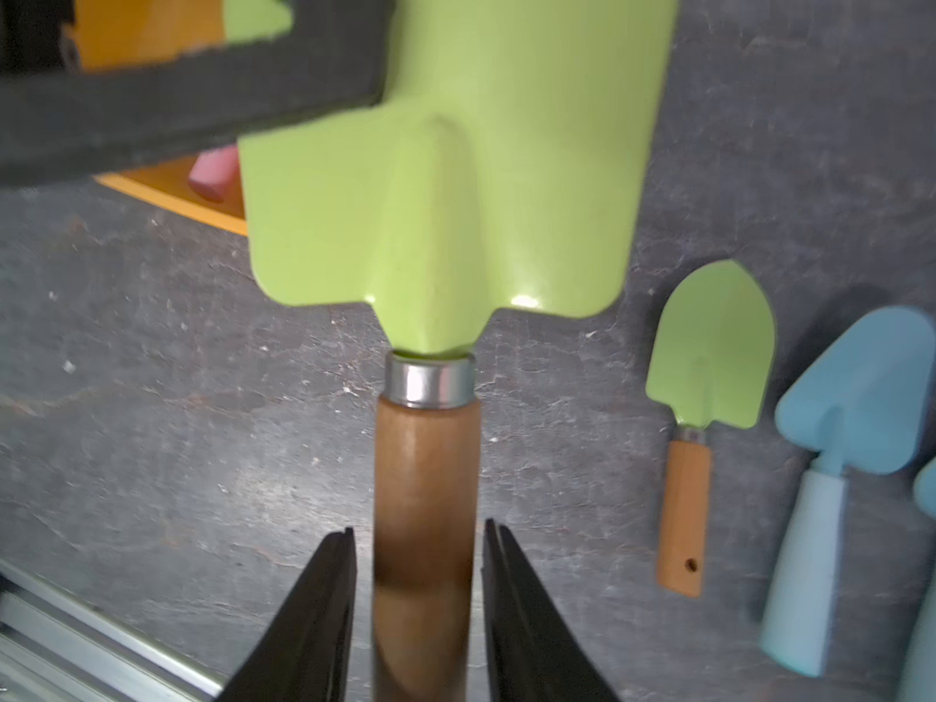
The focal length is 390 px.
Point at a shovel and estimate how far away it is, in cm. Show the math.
Pixel: (715, 340)
Edge pixels: (657, 579), (735, 261)
Size in pixels = √((735 - 657)² + (579 - 261)²) = 327 px
Physical size ≈ 19.3 cm
Depth = focal length · physical size / size in pixels = 390 · 19.3 / 327 = 23.0 cm
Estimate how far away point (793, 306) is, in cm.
25.7
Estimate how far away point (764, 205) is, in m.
0.26
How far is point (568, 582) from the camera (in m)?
0.26
